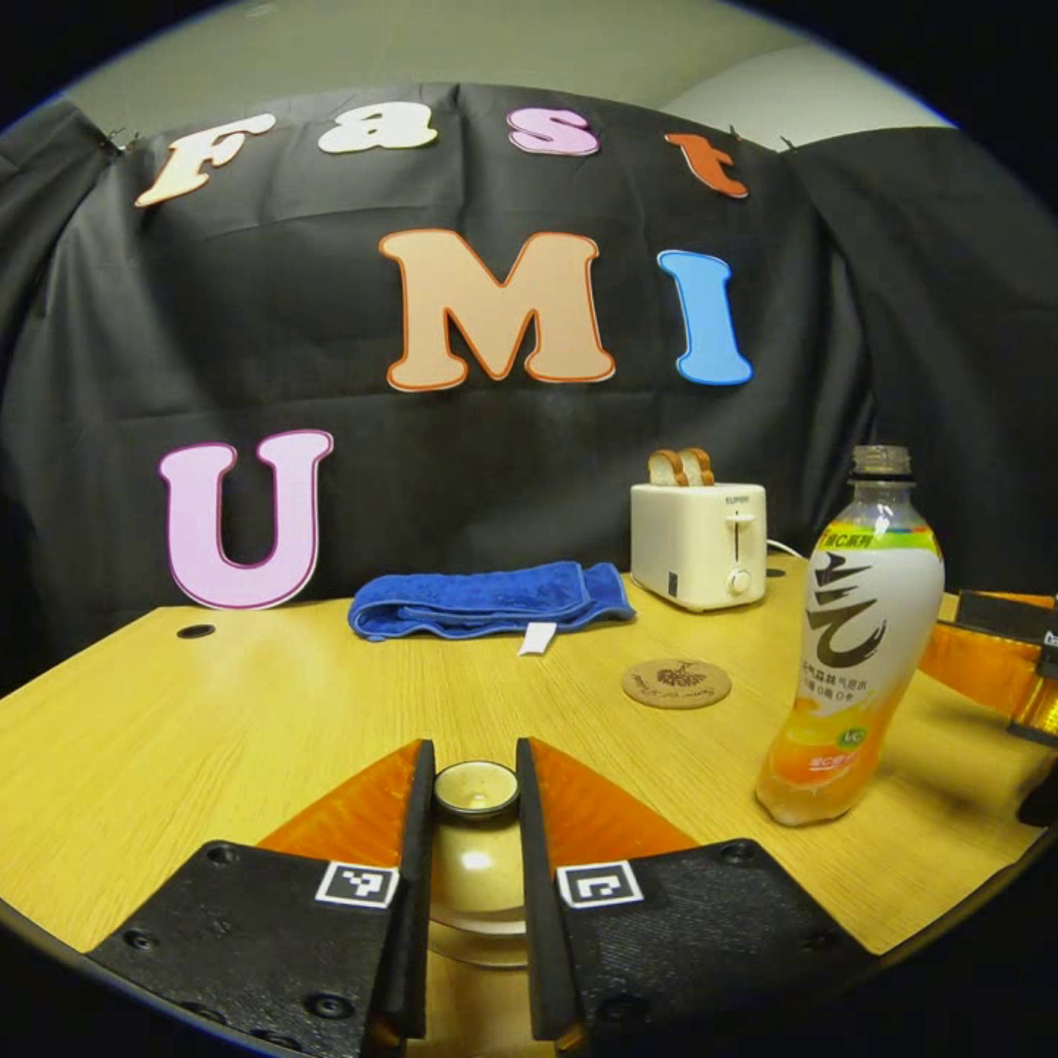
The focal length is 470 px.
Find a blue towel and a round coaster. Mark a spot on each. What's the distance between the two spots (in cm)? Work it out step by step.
Blue towel: at (450, 604), depth ≈ 60.1 cm
Round coaster: at (672, 681), depth ≈ 37.3 cm
Offset across the image ≈ 21.2 cm
Depth offset = 60.1 - 37.3 = 22.8 cm
Total distance = √(offset across the image² + depth offset²) = √(21.2² + 22.8²) = 31.1 cm
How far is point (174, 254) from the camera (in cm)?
65.8
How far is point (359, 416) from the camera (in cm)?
76.4
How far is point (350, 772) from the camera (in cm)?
27.0
